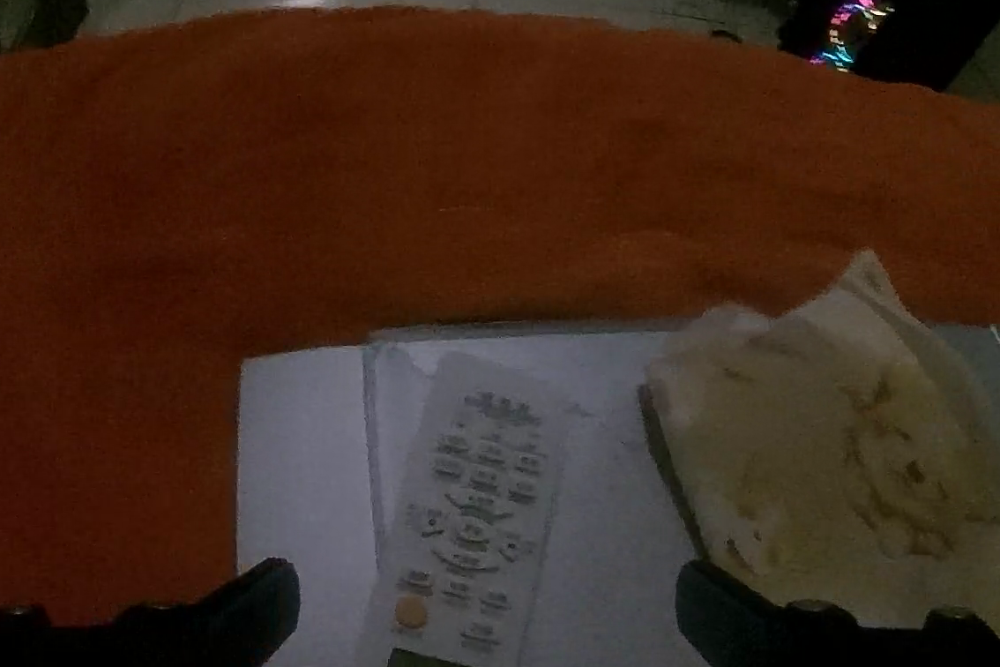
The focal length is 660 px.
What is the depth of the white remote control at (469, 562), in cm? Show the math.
Real span ~ 5.2 cm
Edge pixels: (384, 543), (538, 578)
Span in pixels = sqrt((538 - 384)**2 + (578 - 543)**2) = 158 px
Depth = focal length * real span / span in pixels = 660 * 5.2 / 158 = 21.7 cm
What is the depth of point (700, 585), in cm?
12.3
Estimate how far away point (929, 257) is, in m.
0.317
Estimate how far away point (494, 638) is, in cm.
20.4
